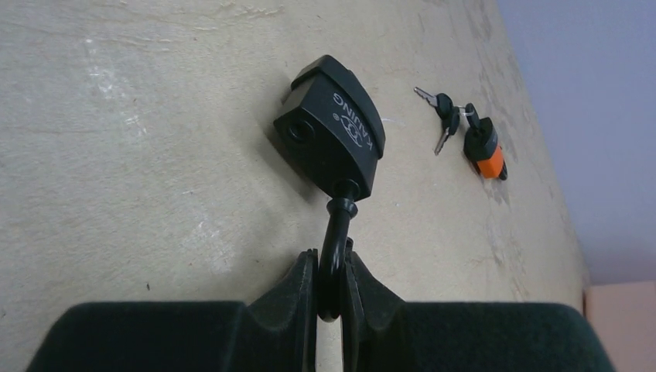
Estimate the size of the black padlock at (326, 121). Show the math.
Actual size ≈ 6.3 cm
Edges: (297, 76), (371, 188)
Apparent size = √((371 - 297)² + (188 - 76)²) = 134 px
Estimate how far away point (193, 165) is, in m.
0.131
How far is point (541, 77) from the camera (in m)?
0.538
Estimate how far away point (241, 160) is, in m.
0.146
